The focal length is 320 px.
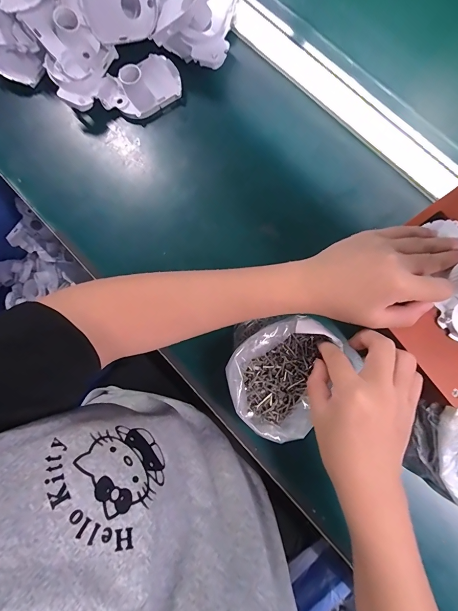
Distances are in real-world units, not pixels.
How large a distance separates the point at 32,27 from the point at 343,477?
546 mm

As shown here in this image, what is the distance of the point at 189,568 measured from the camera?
225 mm

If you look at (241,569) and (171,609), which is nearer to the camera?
(171,609)

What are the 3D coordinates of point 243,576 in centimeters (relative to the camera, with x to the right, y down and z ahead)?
(1.0, 19.8, 23.1)

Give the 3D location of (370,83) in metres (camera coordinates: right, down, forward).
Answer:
(0.179, -0.282, 0.400)

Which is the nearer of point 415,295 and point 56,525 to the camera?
point 56,525

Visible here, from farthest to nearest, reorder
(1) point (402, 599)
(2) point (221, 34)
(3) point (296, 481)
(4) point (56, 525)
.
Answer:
(2) point (221, 34) > (3) point (296, 481) > (1) point (402, 599) > (4) point (56, 525)

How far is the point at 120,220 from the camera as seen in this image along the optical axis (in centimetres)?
38.7

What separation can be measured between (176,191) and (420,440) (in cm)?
37.8

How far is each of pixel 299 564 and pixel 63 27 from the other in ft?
2.54

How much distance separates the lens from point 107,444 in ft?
0.77

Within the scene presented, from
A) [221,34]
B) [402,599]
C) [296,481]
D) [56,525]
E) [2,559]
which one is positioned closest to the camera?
[2,559]

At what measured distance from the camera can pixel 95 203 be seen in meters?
0.39

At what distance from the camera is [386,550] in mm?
230

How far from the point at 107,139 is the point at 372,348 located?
0.39 metres

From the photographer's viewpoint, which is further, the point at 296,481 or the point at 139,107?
the point at 139,107

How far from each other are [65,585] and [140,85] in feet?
1.53

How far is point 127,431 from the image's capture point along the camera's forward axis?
0.26m

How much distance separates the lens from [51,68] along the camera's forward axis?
0.37 metres

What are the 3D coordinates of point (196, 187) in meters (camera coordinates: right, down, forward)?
(-0.040, -0.146, 0.391)

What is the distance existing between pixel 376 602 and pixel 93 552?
0.21m

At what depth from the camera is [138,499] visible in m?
0.22

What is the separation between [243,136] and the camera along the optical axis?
406 mm
